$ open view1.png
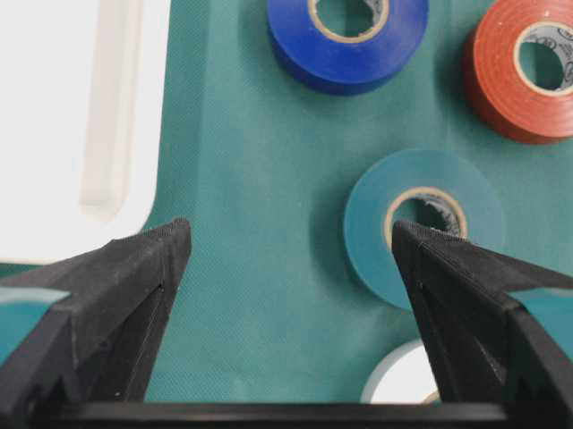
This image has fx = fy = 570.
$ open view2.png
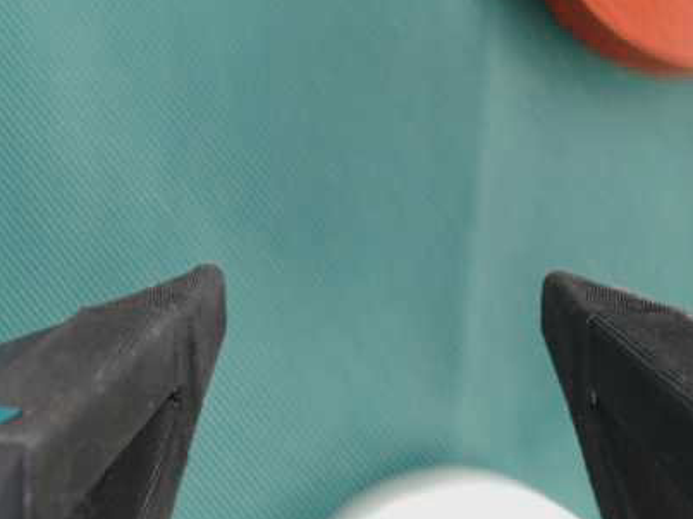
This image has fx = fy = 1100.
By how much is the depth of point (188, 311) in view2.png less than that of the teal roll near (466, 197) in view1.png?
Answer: 10.9 centimeters
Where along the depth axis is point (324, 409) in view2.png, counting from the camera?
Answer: 23.7 centimeters
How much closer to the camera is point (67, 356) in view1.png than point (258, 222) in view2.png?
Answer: 14.7 centimeters
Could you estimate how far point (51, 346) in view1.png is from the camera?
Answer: 8.6 centimeters
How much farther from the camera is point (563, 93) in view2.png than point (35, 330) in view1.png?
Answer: 15.6 centimeters
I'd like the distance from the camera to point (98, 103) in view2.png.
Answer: 23.2 centimeters
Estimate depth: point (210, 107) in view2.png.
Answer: 23.5 centimeters
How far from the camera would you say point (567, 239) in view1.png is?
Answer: 27.2 centimeters
